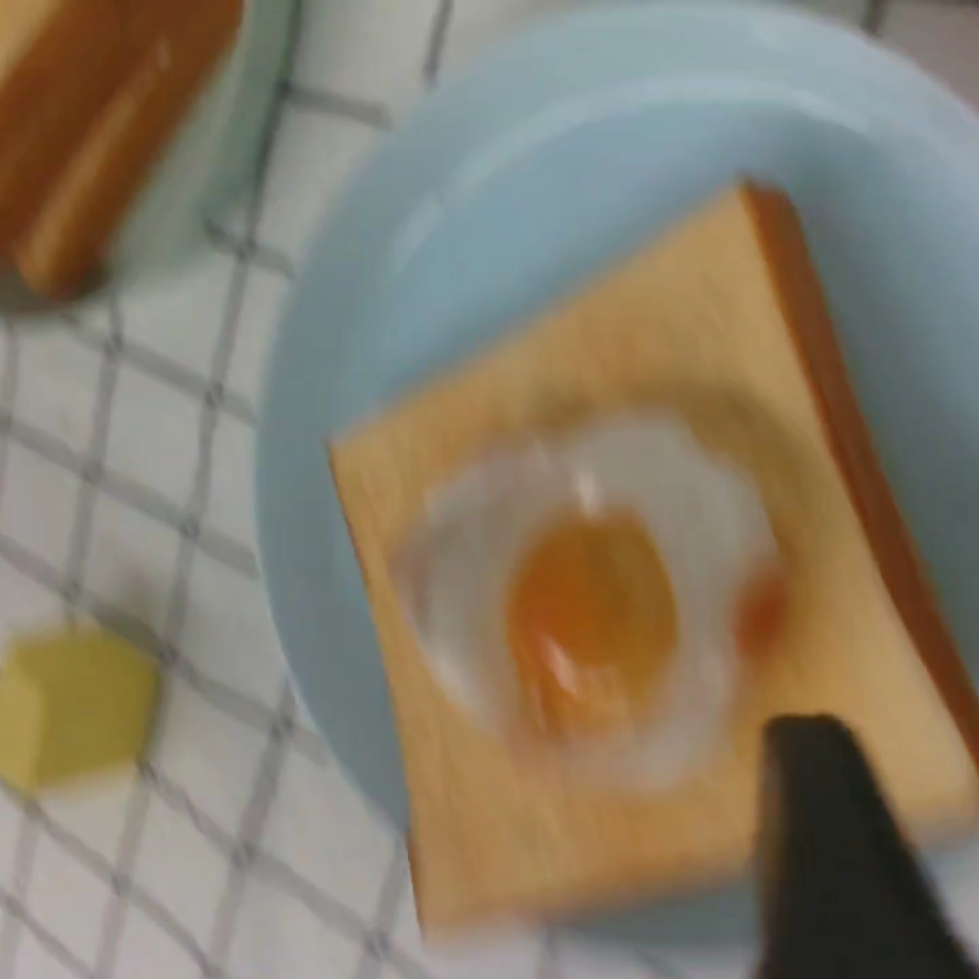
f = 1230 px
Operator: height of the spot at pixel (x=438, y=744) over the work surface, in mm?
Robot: 34
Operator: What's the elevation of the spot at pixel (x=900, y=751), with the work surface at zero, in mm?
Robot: 36
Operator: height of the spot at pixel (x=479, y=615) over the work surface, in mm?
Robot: 53
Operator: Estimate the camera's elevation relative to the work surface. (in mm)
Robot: 217
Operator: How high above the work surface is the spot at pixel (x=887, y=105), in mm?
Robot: 25
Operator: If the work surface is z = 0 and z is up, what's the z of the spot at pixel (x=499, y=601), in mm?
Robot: 53
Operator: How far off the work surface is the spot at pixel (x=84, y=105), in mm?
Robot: 39
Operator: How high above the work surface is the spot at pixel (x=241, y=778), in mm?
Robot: 0
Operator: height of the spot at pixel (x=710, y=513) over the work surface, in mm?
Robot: 44
